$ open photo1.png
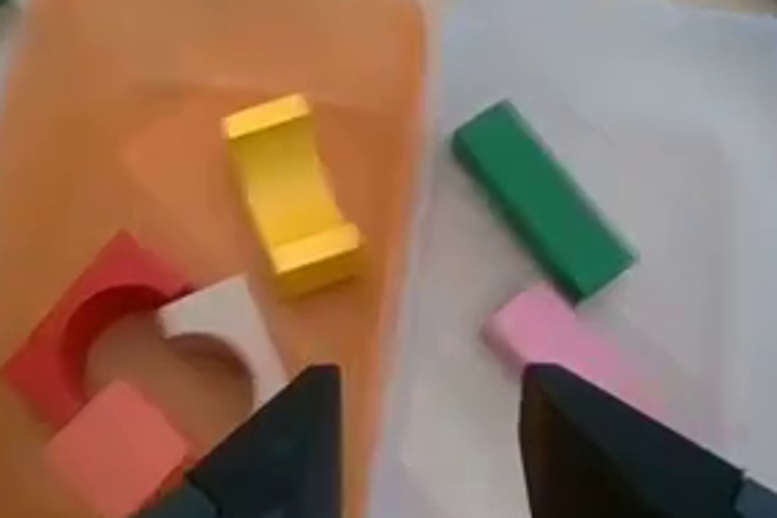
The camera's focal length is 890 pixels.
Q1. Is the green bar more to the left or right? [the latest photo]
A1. right

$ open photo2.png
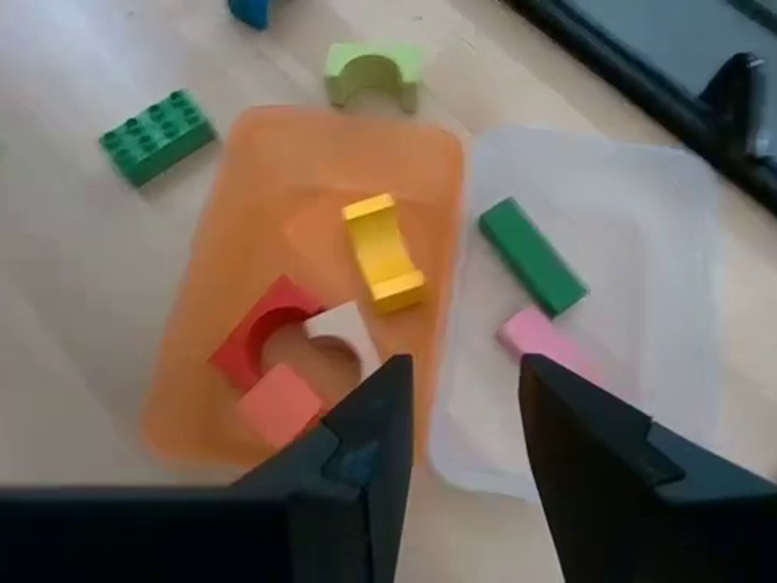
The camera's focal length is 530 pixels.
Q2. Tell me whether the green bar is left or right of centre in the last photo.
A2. right

